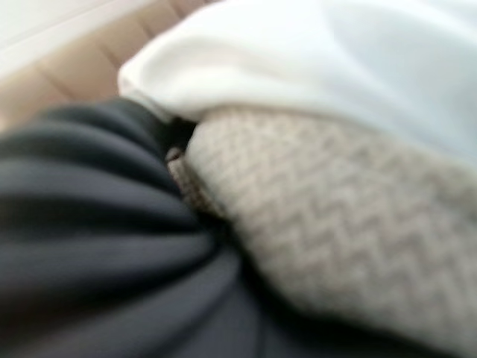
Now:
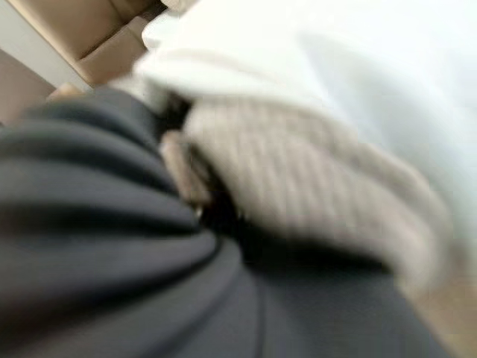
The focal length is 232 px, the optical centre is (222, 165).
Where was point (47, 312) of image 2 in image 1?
on the gripper
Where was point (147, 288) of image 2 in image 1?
on the gripper
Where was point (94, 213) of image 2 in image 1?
on the gripper
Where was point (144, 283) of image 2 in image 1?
on the gripper
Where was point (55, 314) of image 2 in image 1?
on the gripper
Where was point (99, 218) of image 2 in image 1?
on the gripper
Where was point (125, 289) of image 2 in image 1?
on the gripper
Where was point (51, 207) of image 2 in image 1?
on the gripper
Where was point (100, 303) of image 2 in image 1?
on the gripper
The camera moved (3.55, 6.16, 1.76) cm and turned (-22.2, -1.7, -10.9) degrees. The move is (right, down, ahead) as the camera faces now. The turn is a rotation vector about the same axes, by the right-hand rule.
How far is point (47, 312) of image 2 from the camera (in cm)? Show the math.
Match in image 1: it moves with the camera, so can't triangulate
Depth by eye ≈ 4.3 cm
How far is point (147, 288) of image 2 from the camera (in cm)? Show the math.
Match in image 1: it moves with the camera, so can't triangulate
Depth by eye ≈ 5.1 cm
